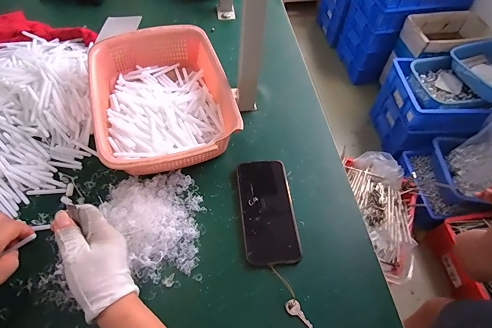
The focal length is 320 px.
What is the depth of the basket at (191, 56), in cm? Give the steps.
Edge pixels: (91, 111), (239, 111)
Actual span: about 25.5 cm
Apparent span = 239 - 91 = 148 px
Distance = focal length * actual span / apparent span = 320 * 25.5 / 148 = 55.1 cm
